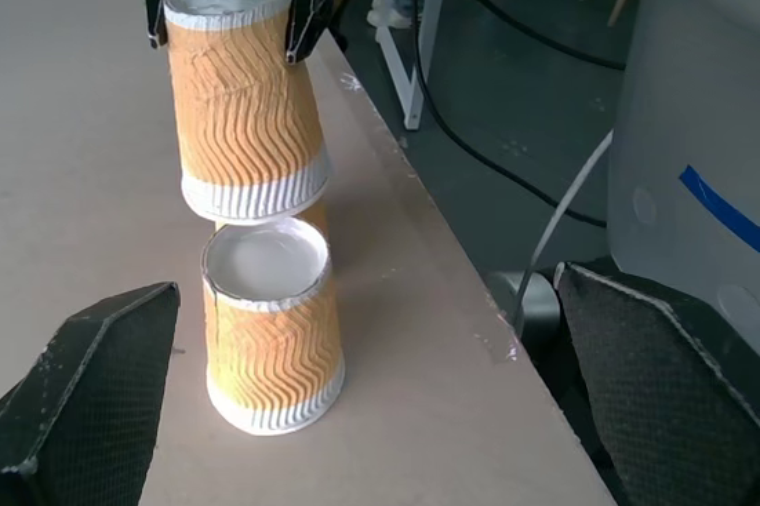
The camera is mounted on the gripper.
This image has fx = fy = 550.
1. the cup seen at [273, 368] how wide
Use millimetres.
roughly 56 mm
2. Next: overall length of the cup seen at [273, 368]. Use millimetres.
roughly 98 mm
